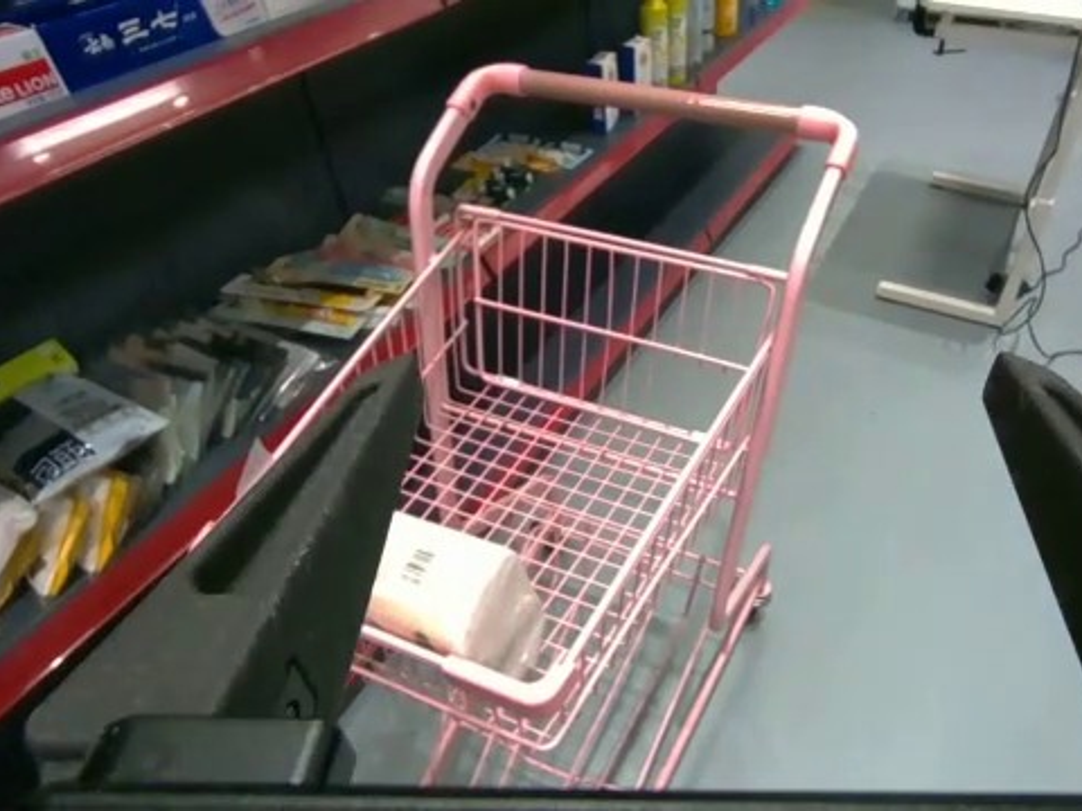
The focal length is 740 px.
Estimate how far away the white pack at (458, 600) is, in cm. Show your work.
Actual span ~ 7.6 cm
Edge pixels: (441, 653), (479, 539)
Apparent span = sqrt((479 - 441)**2 + (653 - 539)**2) = 120 px
Distance = focal length * actual span / apparent span = 740 * 7.6 / 120 = 46.9 cm
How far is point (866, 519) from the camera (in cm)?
138.9
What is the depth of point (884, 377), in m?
1.652
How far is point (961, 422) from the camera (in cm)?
156.5
